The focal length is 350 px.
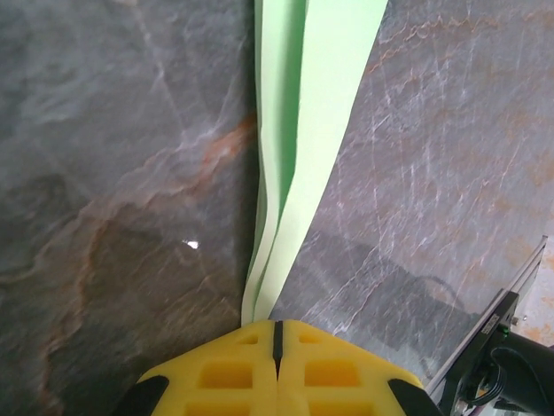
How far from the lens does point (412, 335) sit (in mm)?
190

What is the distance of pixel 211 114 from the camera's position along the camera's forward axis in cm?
6.5

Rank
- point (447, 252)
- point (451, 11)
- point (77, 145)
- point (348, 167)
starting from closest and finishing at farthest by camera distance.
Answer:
point (77, 145)
point (348, 167)
point (451, 11)
point (447, 252)

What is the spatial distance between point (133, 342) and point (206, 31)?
5.9 cm

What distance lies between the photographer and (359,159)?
0.346 ft

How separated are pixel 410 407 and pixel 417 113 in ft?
0.330

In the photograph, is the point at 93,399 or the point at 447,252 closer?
the point at 93,399

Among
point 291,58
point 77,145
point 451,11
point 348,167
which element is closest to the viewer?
point 77,145

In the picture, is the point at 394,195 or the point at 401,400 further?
the point at 394,195

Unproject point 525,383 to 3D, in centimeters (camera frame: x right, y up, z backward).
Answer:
(22.2, -15.7, -31.1)

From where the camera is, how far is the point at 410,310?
6.96 inches

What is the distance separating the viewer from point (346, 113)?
8.7 cm

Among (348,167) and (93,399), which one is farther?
(348,167)

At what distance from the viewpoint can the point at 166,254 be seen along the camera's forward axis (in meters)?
0.066

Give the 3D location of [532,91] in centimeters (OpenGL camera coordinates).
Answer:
(17.5, 8.0, -23.9)

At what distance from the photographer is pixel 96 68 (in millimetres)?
49

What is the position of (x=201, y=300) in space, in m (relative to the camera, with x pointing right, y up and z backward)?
(-0.016, -0.020, -0.075)

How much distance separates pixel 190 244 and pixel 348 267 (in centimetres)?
6.5

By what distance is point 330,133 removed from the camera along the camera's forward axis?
8.5 centimetres

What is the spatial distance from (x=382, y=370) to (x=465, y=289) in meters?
0.220

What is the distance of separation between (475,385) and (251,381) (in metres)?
0.337

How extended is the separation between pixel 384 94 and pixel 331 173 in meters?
0.032

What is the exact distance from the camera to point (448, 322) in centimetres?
23.8
